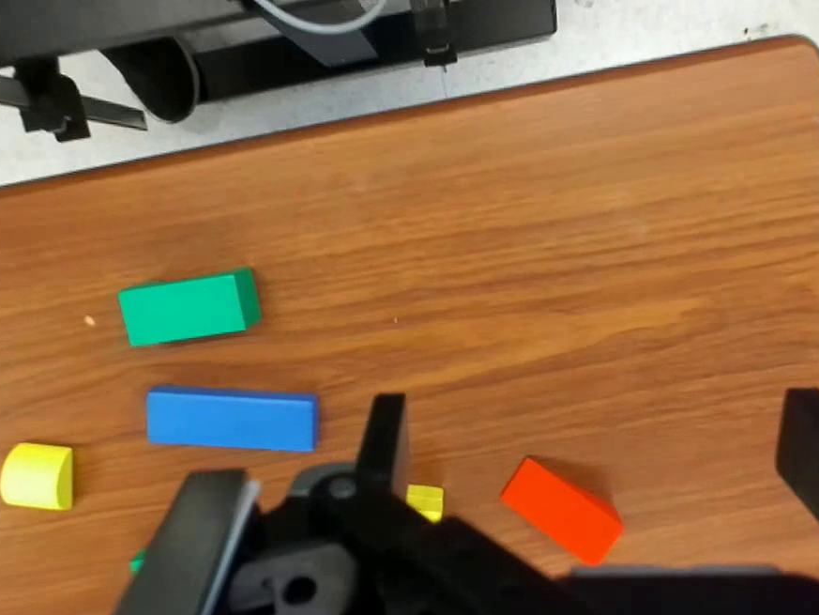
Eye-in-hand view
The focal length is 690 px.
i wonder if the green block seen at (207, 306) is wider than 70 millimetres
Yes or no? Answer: No
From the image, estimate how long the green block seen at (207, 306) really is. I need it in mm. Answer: 66
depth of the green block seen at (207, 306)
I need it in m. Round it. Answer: 0.35
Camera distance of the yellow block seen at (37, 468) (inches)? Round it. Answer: 15
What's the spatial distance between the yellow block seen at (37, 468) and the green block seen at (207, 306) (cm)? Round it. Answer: 14
